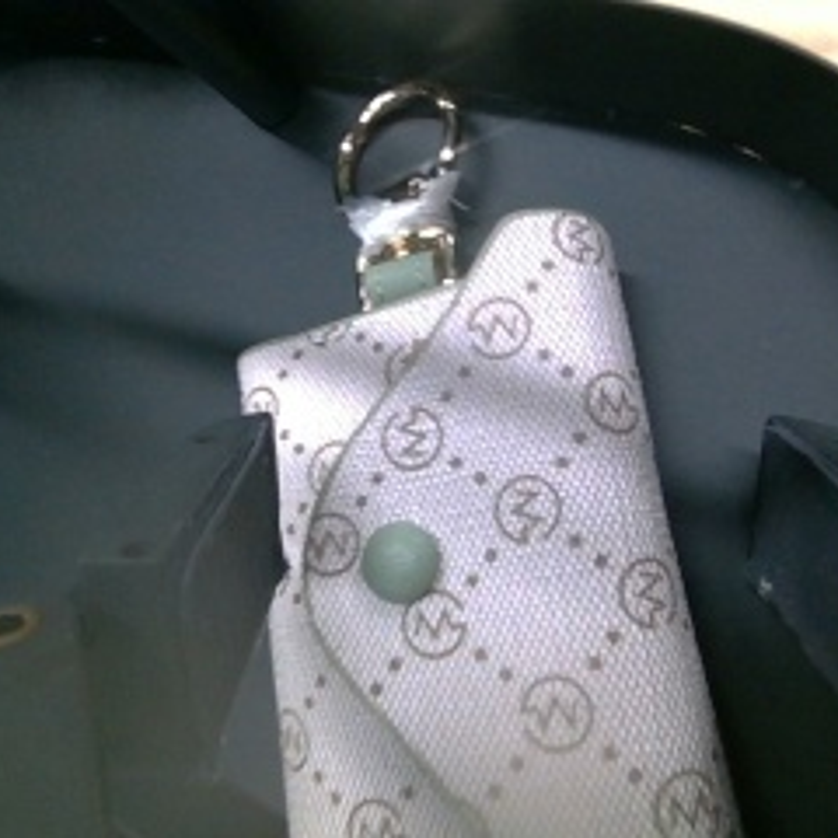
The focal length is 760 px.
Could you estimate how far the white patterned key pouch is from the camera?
9.1 centimetres.
